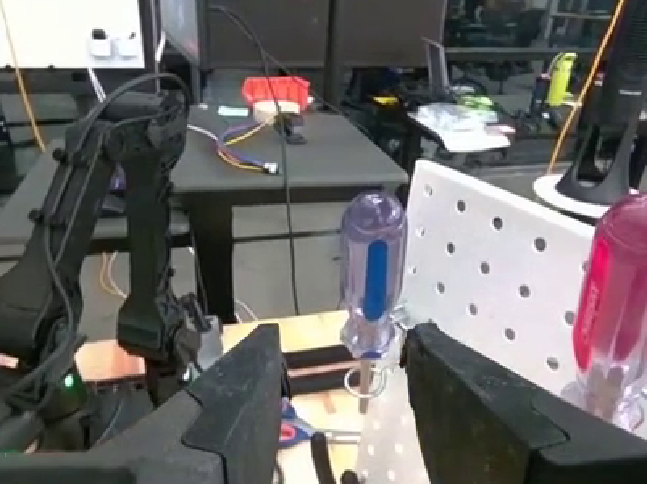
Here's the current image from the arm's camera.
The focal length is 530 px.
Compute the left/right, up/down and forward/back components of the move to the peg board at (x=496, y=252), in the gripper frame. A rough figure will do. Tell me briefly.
Go 9 cm right, 4 cm down and 15 cm forward.

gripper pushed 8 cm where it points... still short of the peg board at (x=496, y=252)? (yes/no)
Yes

